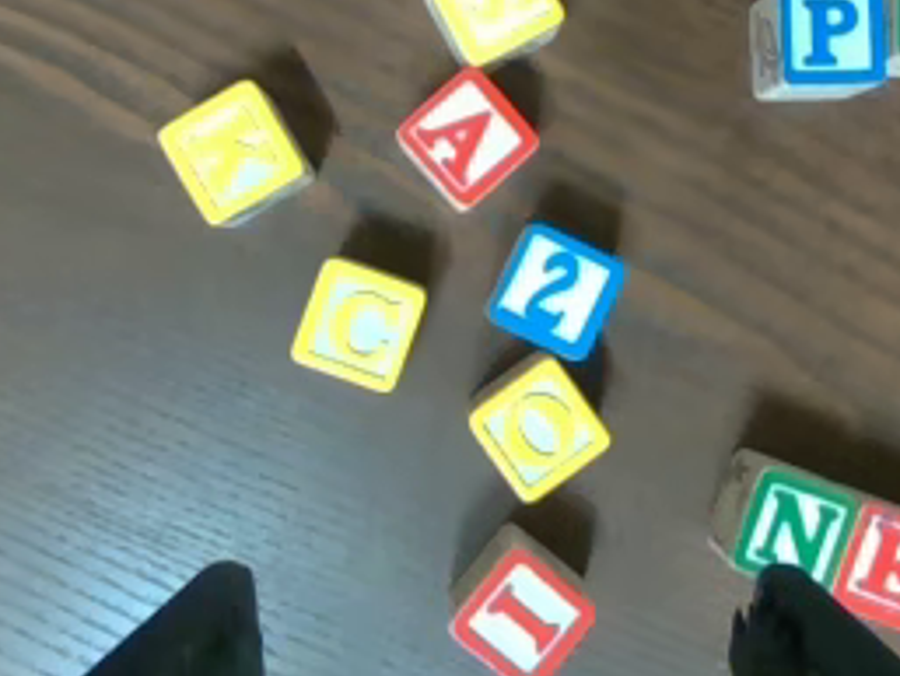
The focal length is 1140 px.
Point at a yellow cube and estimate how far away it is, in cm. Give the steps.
Pixel: (534, 422)
Edge pixels: (503, 380), (571, 474)
Size in the image = √((571 - 503)² + (474 - 380)²) = 116 px
True size ≈ 3.2 cm
Depth = focal length · true size / size in the image = 1140 · 3.2 / 116 = 31.4 cm
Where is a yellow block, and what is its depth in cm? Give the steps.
Pixel: (229, 145)
Edge pixels: (203, 102), (264, 205)
Size in the image = √((264 - 203)² + (205 - 102)²) = 120 px
True size ≈ 3.2 cm
Depth = focal length · true size / size in the image = 1140 · 3.2 / 120 = 30.4 cm
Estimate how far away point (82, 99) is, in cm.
33.8
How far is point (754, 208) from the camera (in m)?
0.346
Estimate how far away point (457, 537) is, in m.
0.339
